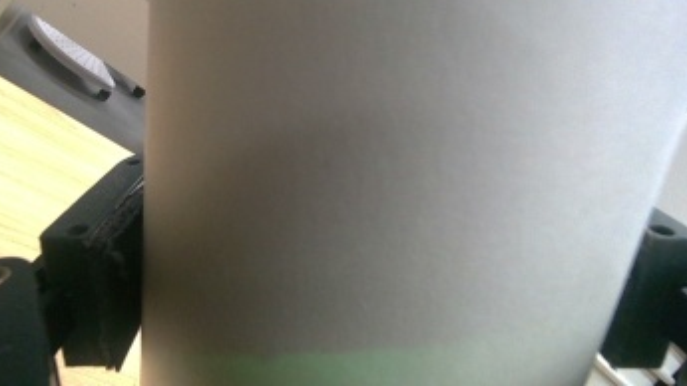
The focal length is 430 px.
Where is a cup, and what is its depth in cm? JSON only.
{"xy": [401, 156], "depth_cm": 5.1}
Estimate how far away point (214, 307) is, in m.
0.061
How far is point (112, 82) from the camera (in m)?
1.932
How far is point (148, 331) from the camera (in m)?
0.073
